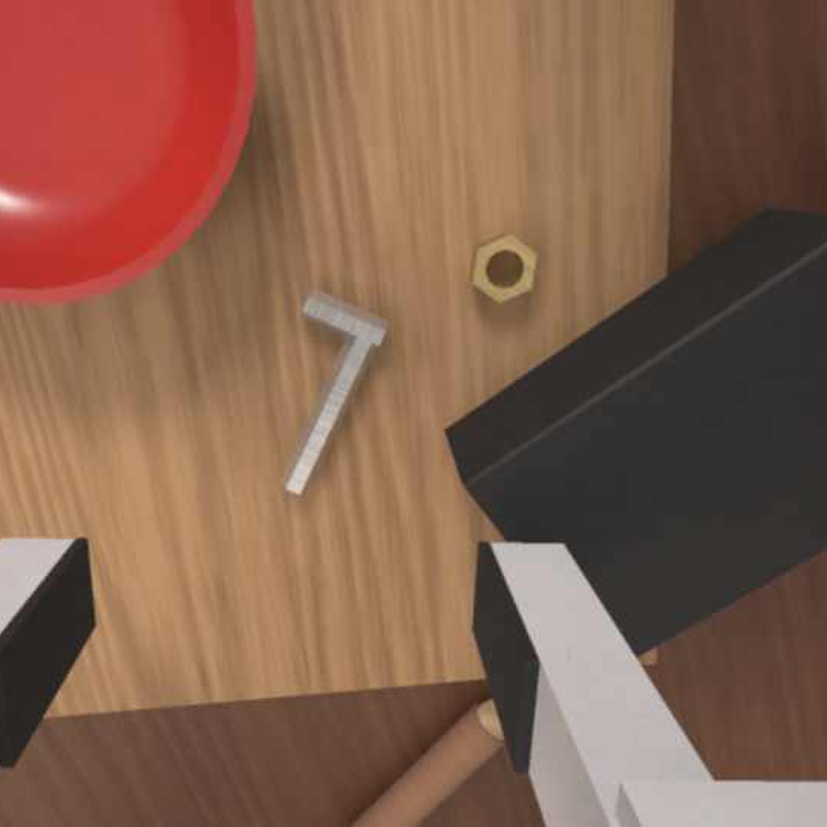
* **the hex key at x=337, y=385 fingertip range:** 0.05 meters
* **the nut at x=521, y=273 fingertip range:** 0.08 meters
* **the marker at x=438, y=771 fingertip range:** 0.09 meters
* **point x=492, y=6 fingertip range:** 0.12 meters
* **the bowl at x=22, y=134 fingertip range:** 0.11 meters
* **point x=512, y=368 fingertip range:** 0.07 meters
